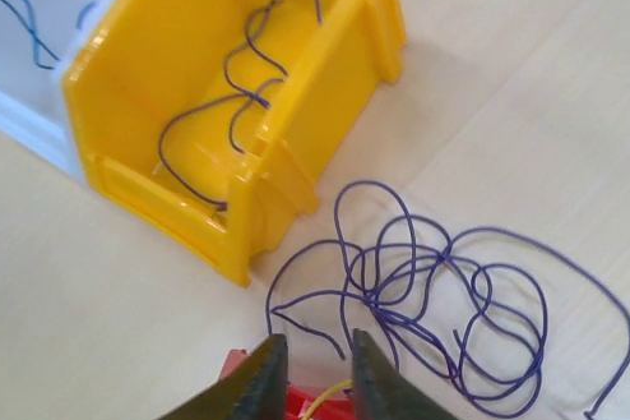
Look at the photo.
Q1. Splitting the image down the middle, would the right piece hold more or less of the white bin near (18, 95) than the left piece?
A1. less

Q2. Which side should I shove the white bin near (18, 95) from, right or left, so it slides out of the frame across the more distant side edge?
A2. left

